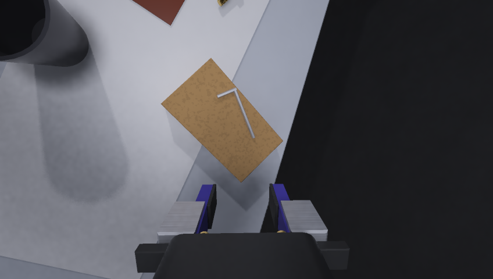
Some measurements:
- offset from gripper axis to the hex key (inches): left by 0.0, then up by 2.1
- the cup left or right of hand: left
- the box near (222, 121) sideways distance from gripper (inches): left by 1.0
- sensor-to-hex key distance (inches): 10.3
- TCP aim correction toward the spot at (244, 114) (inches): right by 0.1, then up by 1.8
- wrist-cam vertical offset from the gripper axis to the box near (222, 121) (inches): up by 1.5
